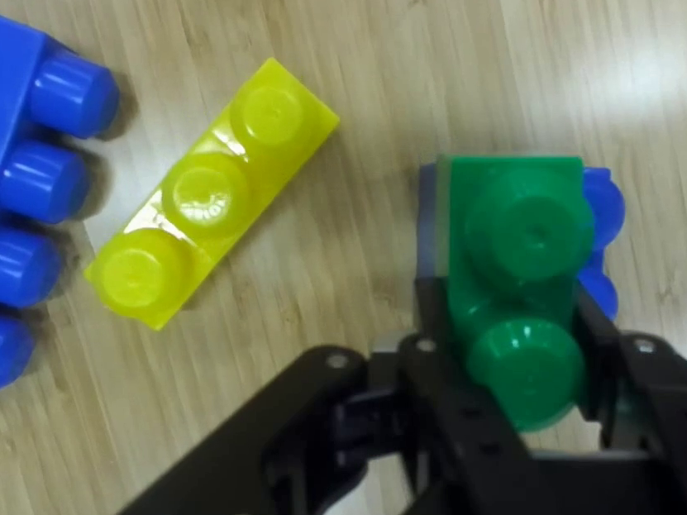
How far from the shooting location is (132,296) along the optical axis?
0.611 ft

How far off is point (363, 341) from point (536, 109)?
11.9 cm

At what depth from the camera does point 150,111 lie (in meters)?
0.24

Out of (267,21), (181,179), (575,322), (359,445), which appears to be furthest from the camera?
(267,21)

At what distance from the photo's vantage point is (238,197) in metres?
0.19

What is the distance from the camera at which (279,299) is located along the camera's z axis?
24.7 cm

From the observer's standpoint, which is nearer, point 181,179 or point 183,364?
point 181,179

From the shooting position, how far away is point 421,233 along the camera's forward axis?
236 millimetres

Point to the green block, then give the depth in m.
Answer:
(517, 236), 0.124 m

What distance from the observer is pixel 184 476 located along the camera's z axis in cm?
9.1

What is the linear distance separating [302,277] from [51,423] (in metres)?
0.11

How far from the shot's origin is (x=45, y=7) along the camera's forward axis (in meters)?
0.23

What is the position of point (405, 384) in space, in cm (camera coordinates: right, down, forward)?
(1.2, 2.5, 11.9)

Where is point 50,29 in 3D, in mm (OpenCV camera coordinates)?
(-107, -84, 231)

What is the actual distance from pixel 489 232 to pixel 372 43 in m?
0.14

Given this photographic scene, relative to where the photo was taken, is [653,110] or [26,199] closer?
[26,199]

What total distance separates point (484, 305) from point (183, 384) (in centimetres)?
15.1

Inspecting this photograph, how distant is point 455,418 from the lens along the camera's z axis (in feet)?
0.31
